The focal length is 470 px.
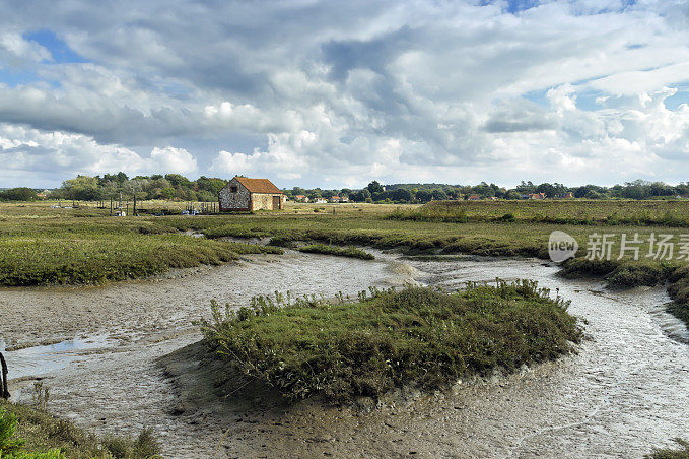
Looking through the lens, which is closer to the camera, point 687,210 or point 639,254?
point 639,254

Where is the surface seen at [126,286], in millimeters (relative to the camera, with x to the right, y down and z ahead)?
(-9046, 2407, 20007)

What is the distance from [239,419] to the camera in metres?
7.29

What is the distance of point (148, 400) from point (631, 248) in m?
24.6

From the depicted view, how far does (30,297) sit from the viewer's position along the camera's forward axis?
17582 mm

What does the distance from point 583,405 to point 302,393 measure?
190 inches

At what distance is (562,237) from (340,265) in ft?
52.8

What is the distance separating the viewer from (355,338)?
861 cm

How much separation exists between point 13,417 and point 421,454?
462 centimetres

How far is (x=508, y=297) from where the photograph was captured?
1345cm

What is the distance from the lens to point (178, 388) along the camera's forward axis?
349 inches

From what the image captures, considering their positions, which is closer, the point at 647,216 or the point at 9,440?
the point at 9,440

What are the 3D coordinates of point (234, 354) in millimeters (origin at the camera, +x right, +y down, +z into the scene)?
(-1992, 2296, 8643)

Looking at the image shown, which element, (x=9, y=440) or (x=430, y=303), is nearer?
(x=9, y=440)

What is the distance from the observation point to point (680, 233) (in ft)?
107

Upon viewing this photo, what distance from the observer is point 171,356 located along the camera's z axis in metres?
10.7

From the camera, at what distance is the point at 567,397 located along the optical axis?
8.25m

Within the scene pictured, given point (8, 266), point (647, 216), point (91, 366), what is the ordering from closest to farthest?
1. point (91, 366)
2. point (8, 266)
3. point (647, 216)

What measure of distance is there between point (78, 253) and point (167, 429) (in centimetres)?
1836

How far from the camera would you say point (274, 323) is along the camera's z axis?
33.0 ft

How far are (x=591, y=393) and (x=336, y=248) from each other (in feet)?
85.8

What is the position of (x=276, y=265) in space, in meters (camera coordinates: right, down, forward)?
(-3.87, 2.09, 27.23)

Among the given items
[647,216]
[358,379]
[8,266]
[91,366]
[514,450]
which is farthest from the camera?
[647,216]
